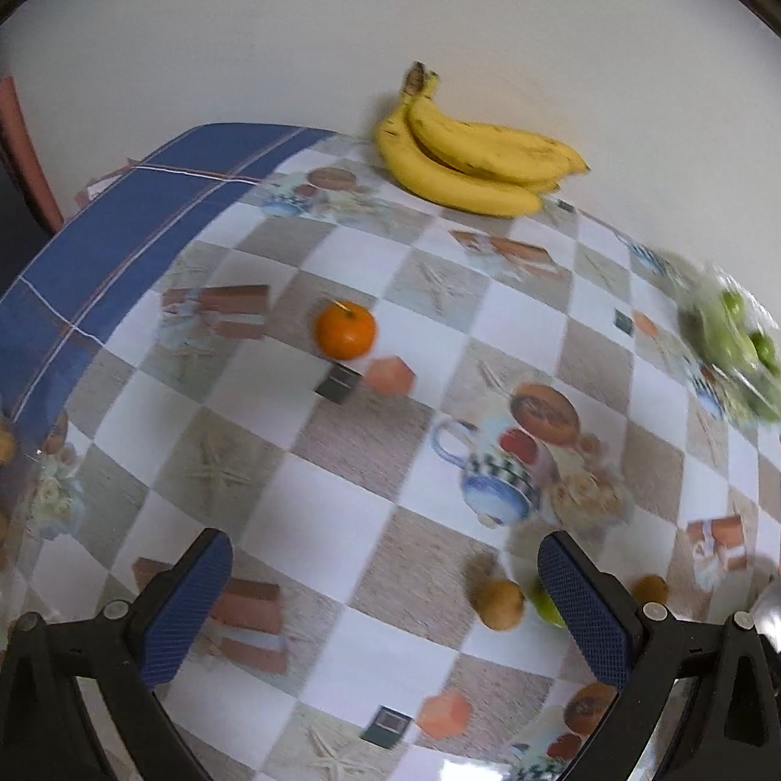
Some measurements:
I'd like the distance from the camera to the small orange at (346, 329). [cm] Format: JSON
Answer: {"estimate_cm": 20.9}
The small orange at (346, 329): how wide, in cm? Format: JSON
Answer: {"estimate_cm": 3.6}
